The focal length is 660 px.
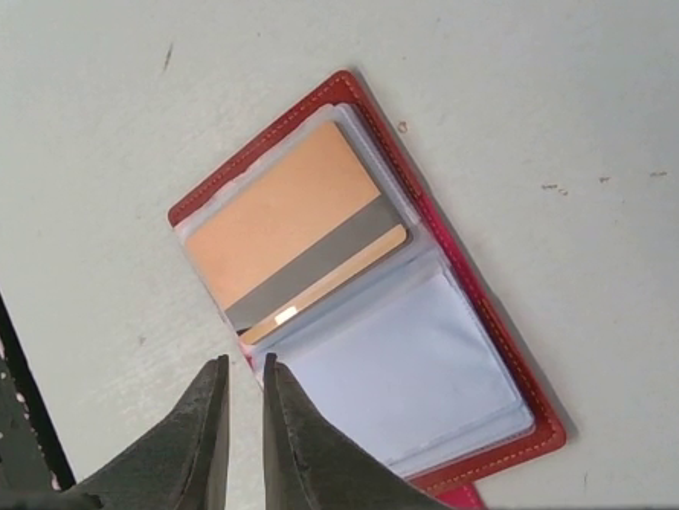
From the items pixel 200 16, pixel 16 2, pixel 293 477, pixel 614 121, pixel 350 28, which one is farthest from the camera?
pixel 16 2

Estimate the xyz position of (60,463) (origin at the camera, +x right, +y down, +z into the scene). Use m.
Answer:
(-0.158, 0.118, 0.350)

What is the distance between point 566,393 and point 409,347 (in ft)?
0.182

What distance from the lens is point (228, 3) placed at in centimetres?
28.0

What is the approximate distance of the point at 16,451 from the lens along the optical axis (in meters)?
0.359

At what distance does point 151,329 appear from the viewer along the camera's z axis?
31.2 cm

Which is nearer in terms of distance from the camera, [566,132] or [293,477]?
[293,477]

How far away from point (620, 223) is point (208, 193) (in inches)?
6.31

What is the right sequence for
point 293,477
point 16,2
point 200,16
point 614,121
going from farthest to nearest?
point 16,2 → point 200,16 → point 614,121 → point 293,477

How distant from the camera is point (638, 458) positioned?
0.228m

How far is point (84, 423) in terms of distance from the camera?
0.336 meters

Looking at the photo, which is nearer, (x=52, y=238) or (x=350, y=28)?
(x=350, y=28)

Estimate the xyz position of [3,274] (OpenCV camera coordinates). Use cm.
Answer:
(-19.2, 1.0, 35.4)

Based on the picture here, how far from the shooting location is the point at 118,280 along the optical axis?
31.8 centimetres

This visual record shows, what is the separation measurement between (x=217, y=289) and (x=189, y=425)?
7.24 inches

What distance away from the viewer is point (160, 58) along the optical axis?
297mm

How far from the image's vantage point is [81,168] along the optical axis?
323 millimetres

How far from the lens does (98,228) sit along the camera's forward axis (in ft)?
1.055

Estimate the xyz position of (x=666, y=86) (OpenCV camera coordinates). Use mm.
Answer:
(99, -51, 219)

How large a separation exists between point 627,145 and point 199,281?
178 millimetres

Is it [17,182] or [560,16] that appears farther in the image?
[17,182]

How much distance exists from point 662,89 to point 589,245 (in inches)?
2.02

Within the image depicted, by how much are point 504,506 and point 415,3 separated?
189mm
